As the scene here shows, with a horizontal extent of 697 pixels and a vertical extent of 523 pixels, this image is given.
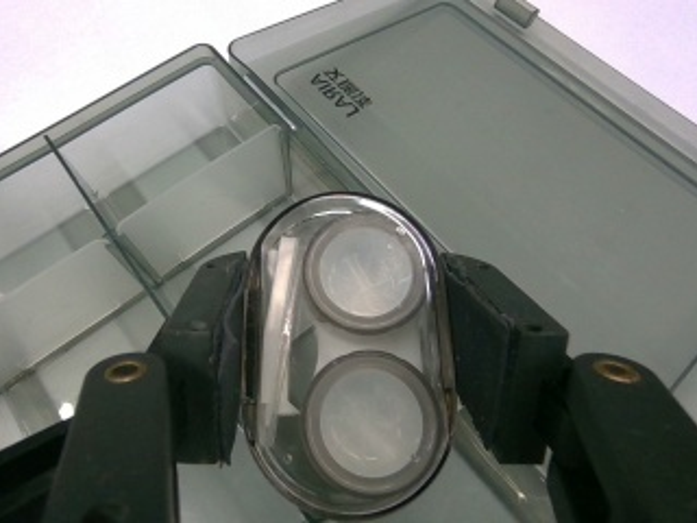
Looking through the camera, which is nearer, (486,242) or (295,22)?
(486,242)

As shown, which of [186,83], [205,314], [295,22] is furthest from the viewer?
[295,22]

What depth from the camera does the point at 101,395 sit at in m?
0.058

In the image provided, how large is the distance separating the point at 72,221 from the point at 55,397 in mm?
67

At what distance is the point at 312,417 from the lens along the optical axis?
0.248 feet

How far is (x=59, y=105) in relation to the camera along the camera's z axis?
0.201 m

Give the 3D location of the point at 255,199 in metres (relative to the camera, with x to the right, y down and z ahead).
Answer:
(-0.035, -0.023, 0.174)

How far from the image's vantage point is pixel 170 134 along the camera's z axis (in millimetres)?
182

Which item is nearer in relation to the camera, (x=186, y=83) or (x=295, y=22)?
(x=186, y=83)

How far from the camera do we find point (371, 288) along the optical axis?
84 millimetres

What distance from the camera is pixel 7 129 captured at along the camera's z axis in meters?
0.194

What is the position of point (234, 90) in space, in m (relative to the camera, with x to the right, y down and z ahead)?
(-0.043, -0.064, 0.173)

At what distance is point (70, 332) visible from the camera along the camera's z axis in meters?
0.154

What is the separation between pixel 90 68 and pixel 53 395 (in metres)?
0.150

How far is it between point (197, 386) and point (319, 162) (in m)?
0.105

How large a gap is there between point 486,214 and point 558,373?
122 millimetres

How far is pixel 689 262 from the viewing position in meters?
0.182

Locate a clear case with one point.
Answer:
(340, 351)
